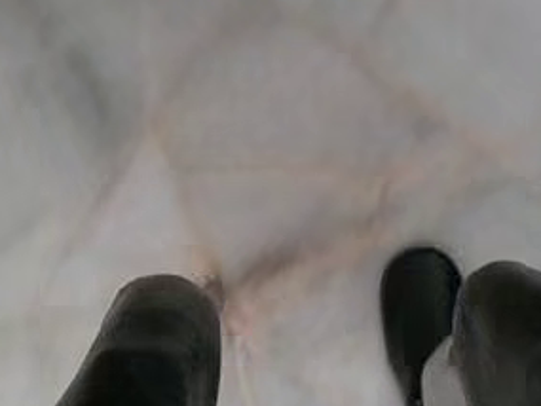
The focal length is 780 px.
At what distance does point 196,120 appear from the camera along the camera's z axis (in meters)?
0.651

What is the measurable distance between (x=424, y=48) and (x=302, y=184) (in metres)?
0.147

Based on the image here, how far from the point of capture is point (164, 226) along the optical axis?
25.68 inches

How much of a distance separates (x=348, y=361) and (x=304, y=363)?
0.120 ft

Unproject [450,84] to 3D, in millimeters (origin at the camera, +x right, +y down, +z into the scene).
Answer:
(146, -95, 624)

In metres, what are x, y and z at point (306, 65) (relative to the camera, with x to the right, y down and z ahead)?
(0.030, -0.112, 0.640)

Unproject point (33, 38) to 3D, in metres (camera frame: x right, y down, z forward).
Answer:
(-0.204, -0.140, 0.680)

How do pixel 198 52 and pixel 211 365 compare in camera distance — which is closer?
pixel 211 365

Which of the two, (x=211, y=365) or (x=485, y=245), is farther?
(x=485, y=245)

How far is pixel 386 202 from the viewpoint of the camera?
2.061ft

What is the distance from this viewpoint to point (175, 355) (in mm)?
76

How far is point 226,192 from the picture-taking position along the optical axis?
646 mm

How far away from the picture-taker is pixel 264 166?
642 millimetres

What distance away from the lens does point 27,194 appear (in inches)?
26.39

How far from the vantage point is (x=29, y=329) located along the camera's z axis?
2.193ft

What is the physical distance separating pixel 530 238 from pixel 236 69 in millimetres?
277

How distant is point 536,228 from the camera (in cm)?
61.2

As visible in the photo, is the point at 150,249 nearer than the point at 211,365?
No

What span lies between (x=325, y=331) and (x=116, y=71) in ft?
0.922

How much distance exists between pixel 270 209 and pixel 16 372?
0.879 feet

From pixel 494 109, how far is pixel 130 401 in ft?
1.941
